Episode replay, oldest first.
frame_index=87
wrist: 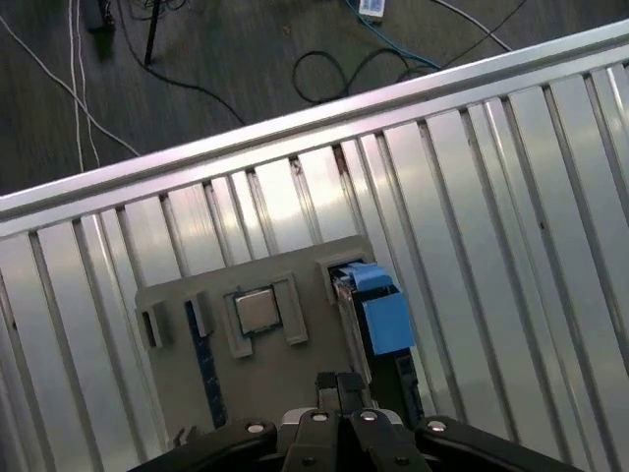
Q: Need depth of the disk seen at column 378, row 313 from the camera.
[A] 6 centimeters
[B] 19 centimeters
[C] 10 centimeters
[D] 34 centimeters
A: B
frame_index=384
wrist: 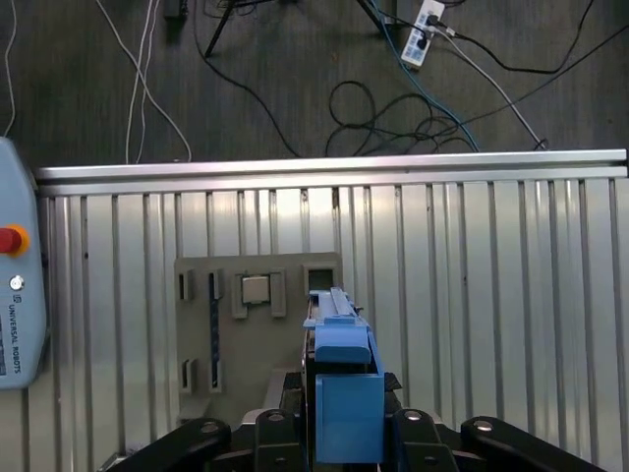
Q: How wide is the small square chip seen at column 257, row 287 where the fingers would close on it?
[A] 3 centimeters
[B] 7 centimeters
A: A
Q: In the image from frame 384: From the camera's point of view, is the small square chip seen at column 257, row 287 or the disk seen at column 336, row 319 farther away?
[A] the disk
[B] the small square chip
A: B
